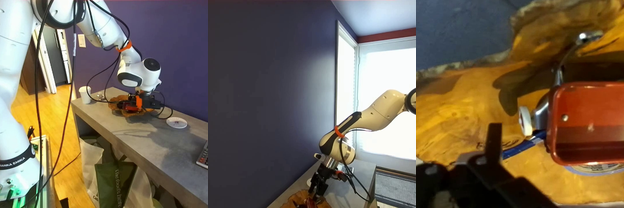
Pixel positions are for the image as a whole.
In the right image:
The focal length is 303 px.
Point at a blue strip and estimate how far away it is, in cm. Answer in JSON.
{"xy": [517, 151], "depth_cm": 22.8}
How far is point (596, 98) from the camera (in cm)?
18.4
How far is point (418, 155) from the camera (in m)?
0.207
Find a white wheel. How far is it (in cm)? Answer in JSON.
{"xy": [525, 121], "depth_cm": 19.4}
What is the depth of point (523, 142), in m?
0.227
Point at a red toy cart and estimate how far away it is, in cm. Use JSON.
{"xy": [608, 105], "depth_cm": 18.9}
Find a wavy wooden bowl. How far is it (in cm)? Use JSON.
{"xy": [451, 105], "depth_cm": 19.5}
